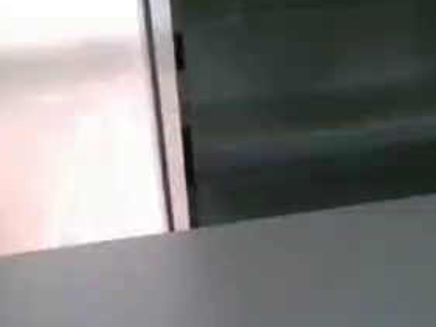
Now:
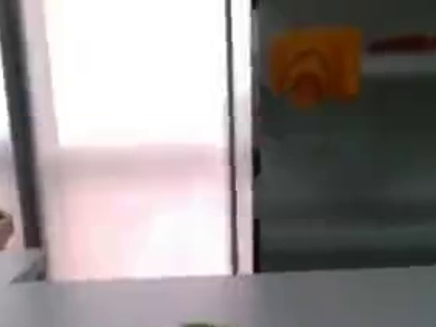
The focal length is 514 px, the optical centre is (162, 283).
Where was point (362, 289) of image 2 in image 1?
[335, 244]
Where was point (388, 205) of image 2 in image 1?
[332, 96]
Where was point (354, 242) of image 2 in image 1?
[300, 148]
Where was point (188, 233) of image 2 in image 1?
[110, 145]
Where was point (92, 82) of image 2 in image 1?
out of view
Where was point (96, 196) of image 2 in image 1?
out of view
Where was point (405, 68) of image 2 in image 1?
out of view
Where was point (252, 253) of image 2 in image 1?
[184, 174]
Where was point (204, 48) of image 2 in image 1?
out of view
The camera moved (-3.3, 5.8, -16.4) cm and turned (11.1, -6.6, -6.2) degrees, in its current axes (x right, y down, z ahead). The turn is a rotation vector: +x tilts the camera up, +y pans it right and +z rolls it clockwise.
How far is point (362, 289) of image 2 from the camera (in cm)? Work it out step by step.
In image 1: (335, 244)
Lens distortion: small
With the camera's turn undone = (335, 244) rotated by (-11.1, 6.6, 6.2) degrees = (404, 368)
Shift in y = 368 − 289 = 79 px
Pixels from centre = 368 − 283 = 85 px
Depth = (focal length × move down − pixels from centre × move ahead) ÷ shift = (514 × 5.8 − 85 × (-16.4)) ÷ 79 = (2981.2 − (-1394)) ÷ 79 = 4375.2 ÷ 79 = 55.4 cm
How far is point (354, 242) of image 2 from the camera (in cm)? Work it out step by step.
In image 1: (300, 148)
Lens distortion: small
With the camera's turn undone = (300, 148) rotated by (-11.1, 6.6, 6.2) degrees = (370, 266)
Shift in y = 266 − 242 = 24 px
Pixels from centre = 266 − 283 = -17 px
Depth = (focal length × move down − pixels from centre × move ahead) ÷ shift = (514 × 5.8 − (-17) × (-16.4)) ÷ 24 = (2981.2 − 278.8) ÷ 24 = 2702.4 ÷ 24 = 112.6 cm
